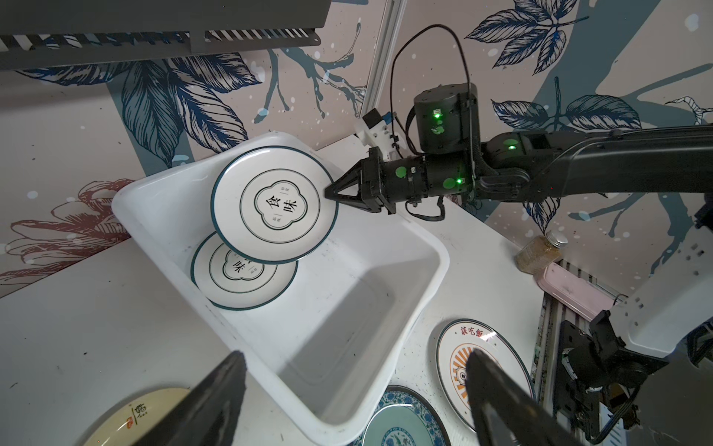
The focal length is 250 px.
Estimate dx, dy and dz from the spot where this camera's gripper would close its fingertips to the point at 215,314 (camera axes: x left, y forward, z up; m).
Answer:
(0.151, 0.178, -0.047)

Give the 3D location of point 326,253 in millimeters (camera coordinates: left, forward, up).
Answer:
(60, 535, -72)

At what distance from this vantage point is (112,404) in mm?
317

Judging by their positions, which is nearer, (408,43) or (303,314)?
(303,314)

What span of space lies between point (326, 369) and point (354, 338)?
0.064 meters

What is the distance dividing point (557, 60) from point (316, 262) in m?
0.642

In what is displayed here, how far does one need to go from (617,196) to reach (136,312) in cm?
97.2

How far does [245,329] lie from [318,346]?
0.395ft

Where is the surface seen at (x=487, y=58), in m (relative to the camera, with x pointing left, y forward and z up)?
(-0.320, 0.602, 0.356)

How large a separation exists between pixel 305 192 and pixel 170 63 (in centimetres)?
28.0

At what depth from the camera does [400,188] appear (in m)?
0.341

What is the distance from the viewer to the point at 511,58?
574 mm

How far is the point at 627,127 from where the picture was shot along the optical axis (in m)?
0.509

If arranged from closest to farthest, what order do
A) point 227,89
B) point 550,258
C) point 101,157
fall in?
point 101,157 → point 227,89 → point 550,258

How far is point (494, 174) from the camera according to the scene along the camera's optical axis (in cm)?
28.4

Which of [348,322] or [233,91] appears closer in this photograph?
[348,322]

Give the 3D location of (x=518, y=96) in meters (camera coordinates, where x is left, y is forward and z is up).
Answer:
(-0.392, 0.597, 0.270)

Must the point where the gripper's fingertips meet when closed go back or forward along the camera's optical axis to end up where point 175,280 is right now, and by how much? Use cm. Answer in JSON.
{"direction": "forward", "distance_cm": 19.3}

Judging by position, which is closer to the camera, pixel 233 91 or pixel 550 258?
pixel 233 91

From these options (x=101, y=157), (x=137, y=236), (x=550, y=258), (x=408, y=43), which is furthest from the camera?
(x=408, y=43)

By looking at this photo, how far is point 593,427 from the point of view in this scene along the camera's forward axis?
0.426m

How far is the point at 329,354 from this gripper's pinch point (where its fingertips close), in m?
0.355

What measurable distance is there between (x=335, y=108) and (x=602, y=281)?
0.869 m

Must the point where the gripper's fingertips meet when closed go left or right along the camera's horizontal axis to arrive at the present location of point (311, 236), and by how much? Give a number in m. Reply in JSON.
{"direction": "left", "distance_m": 0.065}

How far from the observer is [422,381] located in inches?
16.49

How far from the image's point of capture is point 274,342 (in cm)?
40.0

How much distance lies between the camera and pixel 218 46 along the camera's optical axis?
0.941 feet
